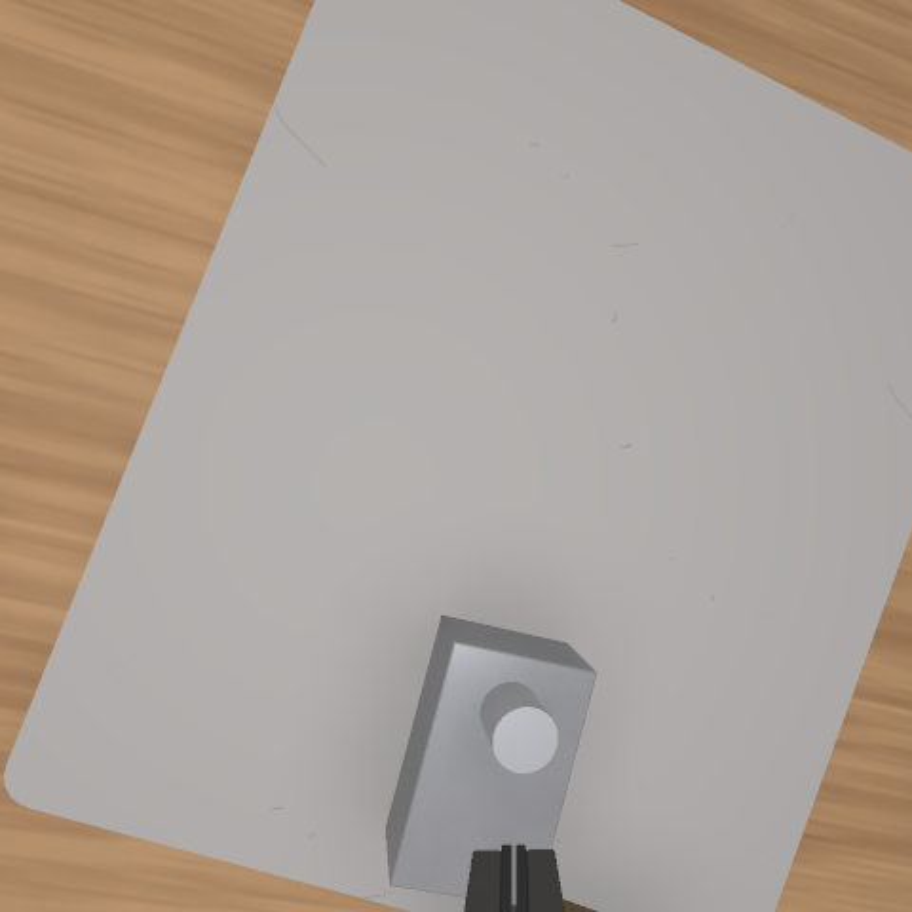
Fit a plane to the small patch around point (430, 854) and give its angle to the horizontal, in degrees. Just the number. 0
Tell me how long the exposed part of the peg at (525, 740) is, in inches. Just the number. 0.9
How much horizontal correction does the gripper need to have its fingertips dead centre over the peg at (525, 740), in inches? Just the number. 0.6
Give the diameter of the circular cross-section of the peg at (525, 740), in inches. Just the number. 0.7
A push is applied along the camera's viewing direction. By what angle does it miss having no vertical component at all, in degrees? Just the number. 83
